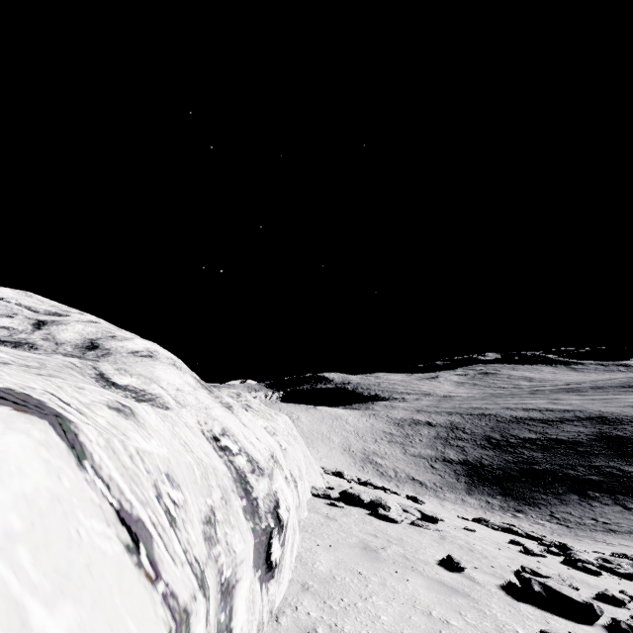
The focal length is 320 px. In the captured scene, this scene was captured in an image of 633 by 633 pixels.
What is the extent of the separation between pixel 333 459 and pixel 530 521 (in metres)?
32.4

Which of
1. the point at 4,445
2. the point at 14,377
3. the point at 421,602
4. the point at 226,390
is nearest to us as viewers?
the point at 4,445

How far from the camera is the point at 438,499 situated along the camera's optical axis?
168 ft

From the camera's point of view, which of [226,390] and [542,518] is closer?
[226,390]

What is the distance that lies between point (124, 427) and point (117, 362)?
2421 millimetres

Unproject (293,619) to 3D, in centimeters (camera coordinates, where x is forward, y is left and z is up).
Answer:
(371, 27, -355)

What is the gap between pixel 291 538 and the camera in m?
4.45

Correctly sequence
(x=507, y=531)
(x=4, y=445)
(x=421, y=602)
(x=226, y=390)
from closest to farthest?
(x=4, y=445) → (x=421, y=602) → (x=226, y=390) → (x=507, y=531)

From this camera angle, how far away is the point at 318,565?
5398mm

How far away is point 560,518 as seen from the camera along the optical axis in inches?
1649

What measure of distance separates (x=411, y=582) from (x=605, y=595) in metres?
4.96

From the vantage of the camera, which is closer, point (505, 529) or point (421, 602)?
point (421, 602)

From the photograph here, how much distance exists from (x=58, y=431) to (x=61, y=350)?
3.34 metres

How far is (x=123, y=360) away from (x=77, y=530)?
361 cm

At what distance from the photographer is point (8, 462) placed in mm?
1108

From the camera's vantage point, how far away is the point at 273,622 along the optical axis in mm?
3576

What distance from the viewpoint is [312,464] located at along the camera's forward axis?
14.7 meters

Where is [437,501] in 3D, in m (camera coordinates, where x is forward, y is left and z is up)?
(49.53, -18.96, -29.02)

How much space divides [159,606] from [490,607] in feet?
20.5

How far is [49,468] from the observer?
4.27ft

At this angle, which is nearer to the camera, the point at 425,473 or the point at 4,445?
the point at 4,445

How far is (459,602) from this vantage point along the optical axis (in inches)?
202

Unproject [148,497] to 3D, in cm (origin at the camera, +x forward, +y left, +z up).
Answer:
(189, 100, -108)
